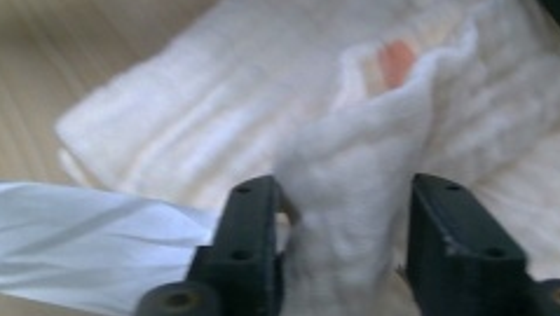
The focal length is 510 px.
[INFO] closer to viewer the silvery label at pixel (38,242) vs point (137,101): the silvery label at pixel (38,242)
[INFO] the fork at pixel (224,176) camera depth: fork not found
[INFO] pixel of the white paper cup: can't see any white paper cup
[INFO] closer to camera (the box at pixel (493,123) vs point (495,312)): no box in this image
[INFO] point (209,150) z distance from camera: 15 cm
